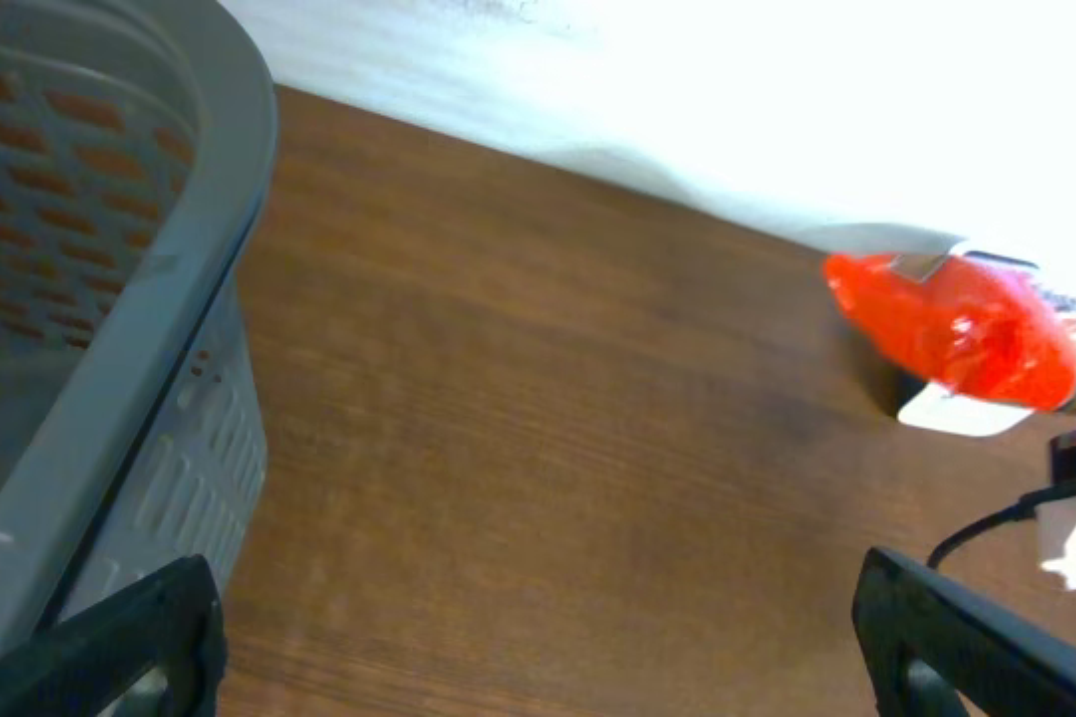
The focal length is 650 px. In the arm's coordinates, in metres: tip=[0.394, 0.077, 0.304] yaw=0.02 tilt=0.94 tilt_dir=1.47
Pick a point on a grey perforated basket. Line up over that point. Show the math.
Grey perforated basket: at (90, 102)
Going straight down, the gripper lands at: (445, 665)
Offset right in the image ≈ -0.143 m
Offset up in the image ≈ 0.163 m
Image right, in the arm's axes = (cos(yaw), sin(yaw)) = (cos(0.02), sin(0.02)) = (1.000, 0.020)
Image up, in the arm's axes = (-sin(yaw), cos(yaw)) = (-0.020, 1.000)
Move = offset right × image right + offset up × image up = -0.143 × (1.000, 0.020) + 0.163 × (-0.020, 1.000) = (-0.146, 0.160) m
Goal = tip + move = (0.394, 0.077) + (-0.146, 0.160) = (0.248, 0.237) m
Length of the move = √((-0.146)² + 0.160²) = 0.217 m
Lined up to begin with (within 0.02 m)? 0.217 ≥ 0.02, so no
